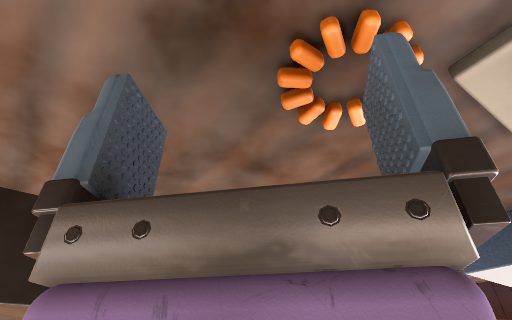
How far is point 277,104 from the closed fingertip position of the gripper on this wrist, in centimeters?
4.8

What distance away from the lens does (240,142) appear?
20.4cm

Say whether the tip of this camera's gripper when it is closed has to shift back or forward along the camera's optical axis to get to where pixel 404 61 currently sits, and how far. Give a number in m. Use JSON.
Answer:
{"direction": "back", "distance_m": 0.034}

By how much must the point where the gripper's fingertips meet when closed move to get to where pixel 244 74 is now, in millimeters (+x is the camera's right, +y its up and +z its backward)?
(-5, 15, -28)

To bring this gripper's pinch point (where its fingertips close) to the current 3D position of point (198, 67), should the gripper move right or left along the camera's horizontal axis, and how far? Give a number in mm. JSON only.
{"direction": "left", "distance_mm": 28}

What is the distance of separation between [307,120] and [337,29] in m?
0.056

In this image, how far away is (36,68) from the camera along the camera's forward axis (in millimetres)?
152

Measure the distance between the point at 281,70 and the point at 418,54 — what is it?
64 millimetres

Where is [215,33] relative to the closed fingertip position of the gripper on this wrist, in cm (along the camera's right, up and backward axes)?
(-1.7, 2.9, -0.9)

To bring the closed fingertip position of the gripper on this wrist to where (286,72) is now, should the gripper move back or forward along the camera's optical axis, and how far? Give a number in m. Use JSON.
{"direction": "forward", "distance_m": 0.019}

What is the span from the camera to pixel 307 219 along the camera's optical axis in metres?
0.063

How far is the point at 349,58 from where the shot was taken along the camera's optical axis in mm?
148

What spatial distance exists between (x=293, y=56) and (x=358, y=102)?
52 mm

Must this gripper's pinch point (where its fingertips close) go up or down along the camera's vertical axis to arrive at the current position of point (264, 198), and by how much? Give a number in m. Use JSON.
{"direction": "down", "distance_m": 0.039}

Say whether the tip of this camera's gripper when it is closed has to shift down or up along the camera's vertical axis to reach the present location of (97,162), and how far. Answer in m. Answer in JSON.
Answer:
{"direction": "down", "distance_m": 0.031}

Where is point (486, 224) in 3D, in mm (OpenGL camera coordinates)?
(50, -14, -64)

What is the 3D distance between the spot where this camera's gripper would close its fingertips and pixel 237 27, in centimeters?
3.2

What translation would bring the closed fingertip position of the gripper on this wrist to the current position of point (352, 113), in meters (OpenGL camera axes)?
(0.056, -0.004, -0.039)

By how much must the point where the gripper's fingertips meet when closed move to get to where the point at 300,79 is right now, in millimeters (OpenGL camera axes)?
(24, 10, -19)

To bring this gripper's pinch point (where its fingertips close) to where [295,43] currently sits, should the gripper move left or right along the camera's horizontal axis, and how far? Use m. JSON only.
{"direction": "right", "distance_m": 0.019}
